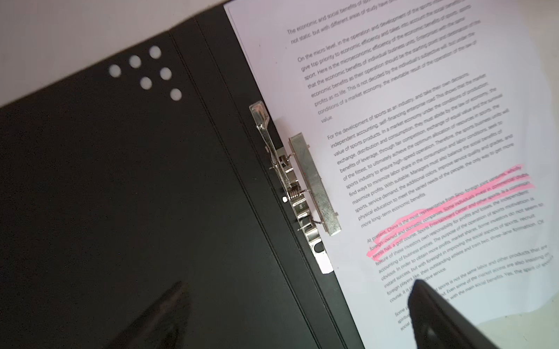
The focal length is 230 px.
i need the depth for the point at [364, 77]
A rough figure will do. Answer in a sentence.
The z-distance from the camera to the point at [364, 77] is 174 mm.
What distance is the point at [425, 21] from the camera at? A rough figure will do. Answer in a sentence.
From the viewpoint of this photo, the point at [425, 21] is 170 mm away.
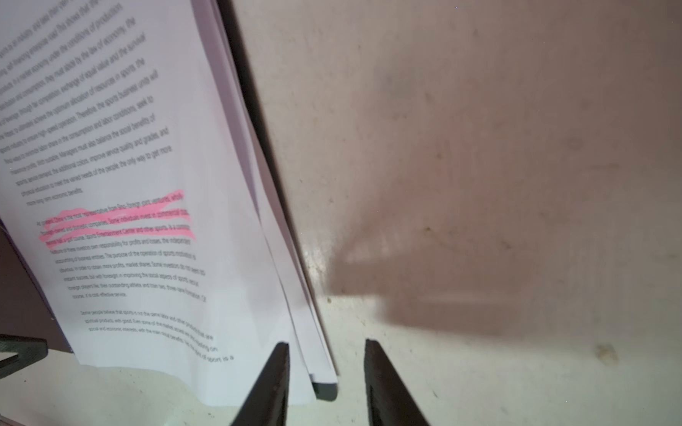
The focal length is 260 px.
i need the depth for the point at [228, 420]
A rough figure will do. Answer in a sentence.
The z-distance from the camera to the point at [228, 420] is 173 mm.
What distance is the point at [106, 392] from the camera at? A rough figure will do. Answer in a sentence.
From the viewpoint of this photo, the point at [106, 392] is 227 mm away.
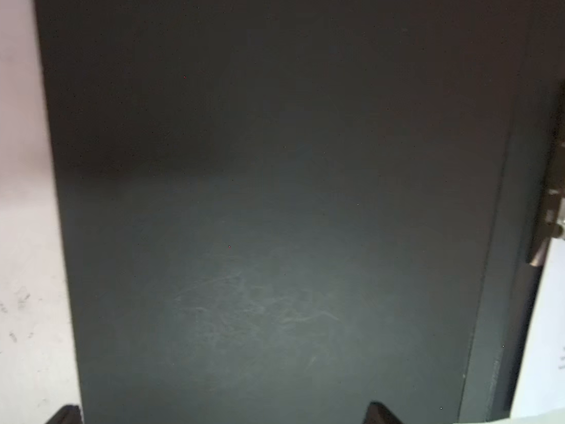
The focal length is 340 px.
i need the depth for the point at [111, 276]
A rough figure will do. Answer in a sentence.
The z-distance from the camera to the point at [111, 276] is 151 mm.
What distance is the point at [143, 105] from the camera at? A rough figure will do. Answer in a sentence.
From the viewpoint of this photo, the point at [143, 105] is 144 mm away.
